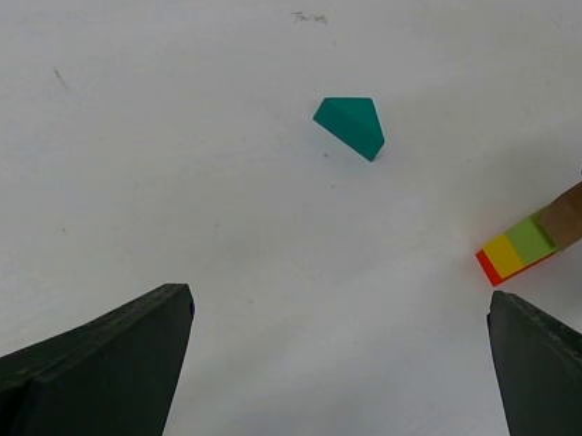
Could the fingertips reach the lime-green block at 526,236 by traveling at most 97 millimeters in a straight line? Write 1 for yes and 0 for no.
0
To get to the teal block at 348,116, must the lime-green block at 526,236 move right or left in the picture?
Left.
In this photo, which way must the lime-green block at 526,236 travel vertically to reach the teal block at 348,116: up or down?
Up.
